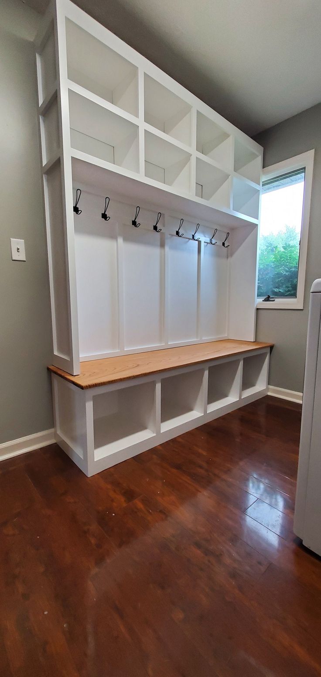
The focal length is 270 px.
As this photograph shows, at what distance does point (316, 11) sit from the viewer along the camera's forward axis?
57.8 inches

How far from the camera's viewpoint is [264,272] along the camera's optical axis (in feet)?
8.73

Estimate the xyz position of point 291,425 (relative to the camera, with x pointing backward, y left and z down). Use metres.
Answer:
(-2.00, -0.98, 0.65)

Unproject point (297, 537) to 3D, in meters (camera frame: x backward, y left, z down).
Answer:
(-1.04, -0.54, 0.78)

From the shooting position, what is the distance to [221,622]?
765 millimetres

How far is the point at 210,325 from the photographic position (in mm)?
2660

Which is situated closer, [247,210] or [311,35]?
[311,35]

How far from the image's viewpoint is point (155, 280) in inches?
82.9

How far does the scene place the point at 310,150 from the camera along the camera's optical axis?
221cm

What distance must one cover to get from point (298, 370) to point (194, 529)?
1815mm

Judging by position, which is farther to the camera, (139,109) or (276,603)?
(139,109)

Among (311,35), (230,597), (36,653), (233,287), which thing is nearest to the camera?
(36,653)

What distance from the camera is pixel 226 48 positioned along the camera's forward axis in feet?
5.49

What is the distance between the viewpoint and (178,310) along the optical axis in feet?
7.61

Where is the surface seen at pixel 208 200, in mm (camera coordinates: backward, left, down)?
(-2287, -413, -1183)

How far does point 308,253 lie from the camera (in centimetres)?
229

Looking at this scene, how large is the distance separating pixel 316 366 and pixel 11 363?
1520 mm

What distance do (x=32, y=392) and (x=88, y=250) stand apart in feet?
3.14

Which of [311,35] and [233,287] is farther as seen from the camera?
[233,287]

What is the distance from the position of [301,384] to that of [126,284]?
5.94 feet

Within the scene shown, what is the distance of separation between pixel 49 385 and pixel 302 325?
2.13m

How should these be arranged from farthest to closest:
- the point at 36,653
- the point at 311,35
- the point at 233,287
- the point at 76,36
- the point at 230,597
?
the point at 233,287 → the point at 311,35 → the point at 76,36 → the point at 230,597 → the point at 36,653

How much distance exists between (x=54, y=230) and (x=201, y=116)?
1.38 metres
